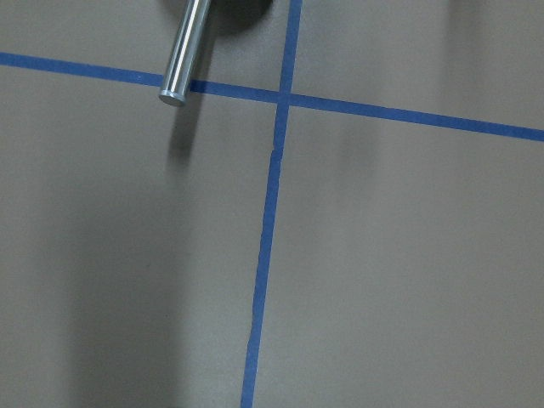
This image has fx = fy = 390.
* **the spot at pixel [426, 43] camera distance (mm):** 341
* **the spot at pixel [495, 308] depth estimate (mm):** 345
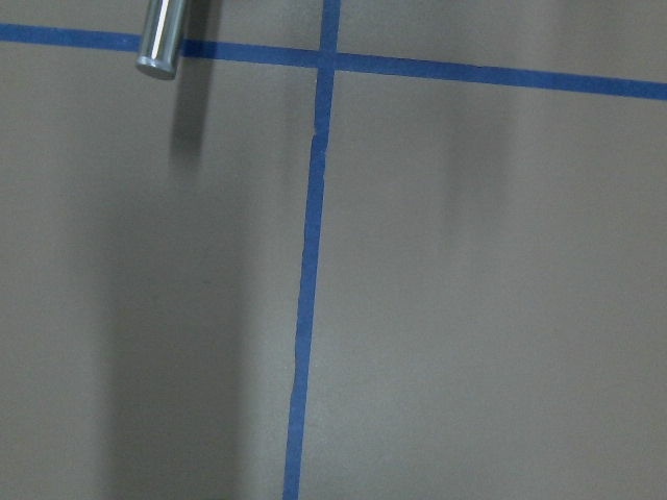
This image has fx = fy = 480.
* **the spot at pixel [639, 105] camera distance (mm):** 290
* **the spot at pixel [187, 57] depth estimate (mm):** 284
